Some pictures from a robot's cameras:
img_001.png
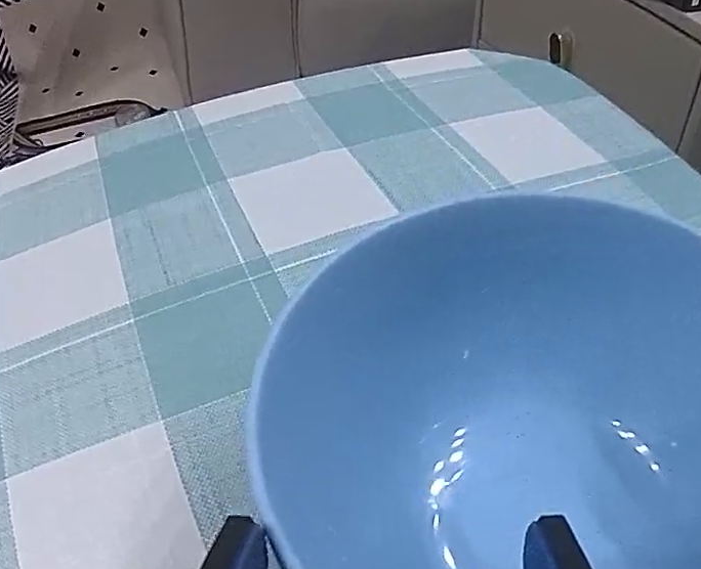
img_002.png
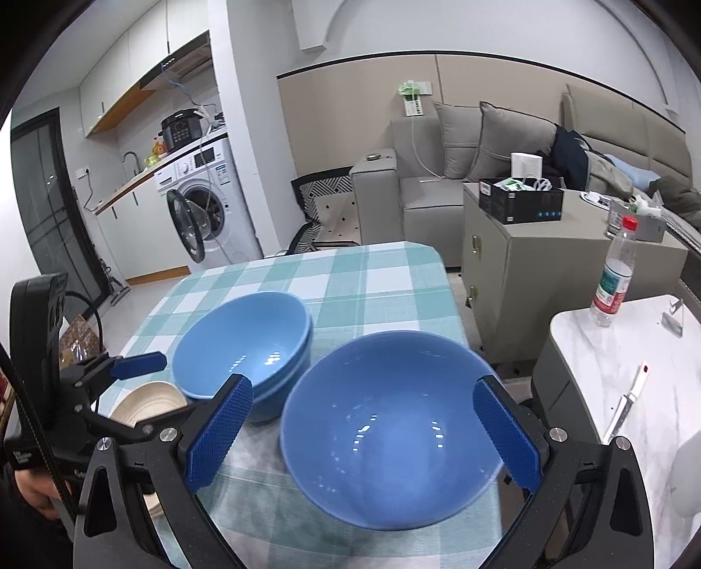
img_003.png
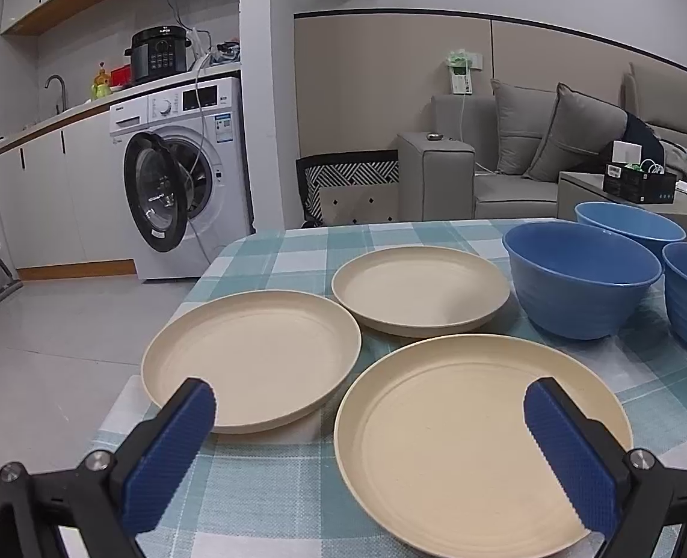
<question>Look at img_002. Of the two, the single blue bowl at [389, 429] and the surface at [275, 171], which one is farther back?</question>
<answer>surface at [275, 171]</answer>
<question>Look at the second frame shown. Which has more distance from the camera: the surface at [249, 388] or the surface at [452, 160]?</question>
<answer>surface at [452, 160]</answer>
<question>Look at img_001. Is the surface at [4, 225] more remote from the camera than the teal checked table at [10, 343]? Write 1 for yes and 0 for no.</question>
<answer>1</answer>
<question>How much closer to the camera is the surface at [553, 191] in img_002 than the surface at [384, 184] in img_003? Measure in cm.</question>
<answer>148.9</answer>
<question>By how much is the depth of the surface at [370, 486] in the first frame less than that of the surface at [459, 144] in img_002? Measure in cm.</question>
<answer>101.5</answer>
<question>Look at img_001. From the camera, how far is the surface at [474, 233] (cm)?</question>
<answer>20.1</answer>
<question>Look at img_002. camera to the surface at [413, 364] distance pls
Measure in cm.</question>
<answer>24.1</answer>
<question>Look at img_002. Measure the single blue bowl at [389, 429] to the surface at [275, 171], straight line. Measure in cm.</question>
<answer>157.3</answer>
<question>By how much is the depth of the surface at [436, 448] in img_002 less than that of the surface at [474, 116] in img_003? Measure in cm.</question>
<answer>140.0</answer>
